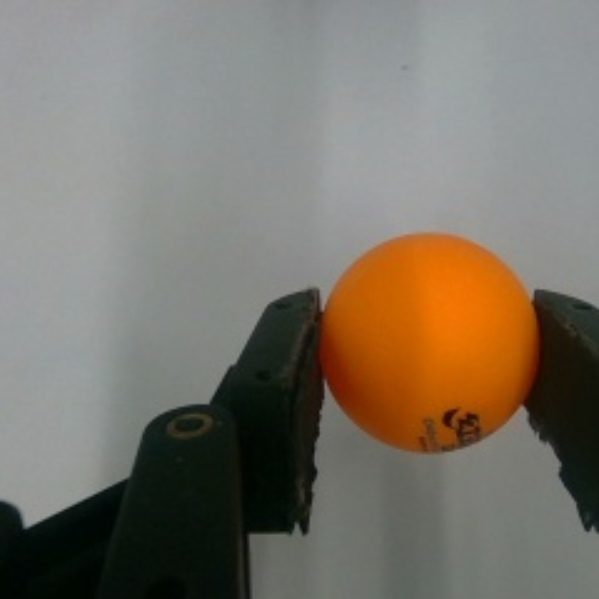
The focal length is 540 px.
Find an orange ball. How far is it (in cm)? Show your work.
Position in the image: (428, 320)
Edges: (320, 341), (537, 341)
Apparent size = 537 - 320 = 217 px
Actual size: about 3.3 cm
Distance = focal length * actual size / apparent size = 540 * 3.3 / 217 = 8.2 cm
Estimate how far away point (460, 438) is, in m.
0.074
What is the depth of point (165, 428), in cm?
6.6
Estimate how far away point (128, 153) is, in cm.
19.6
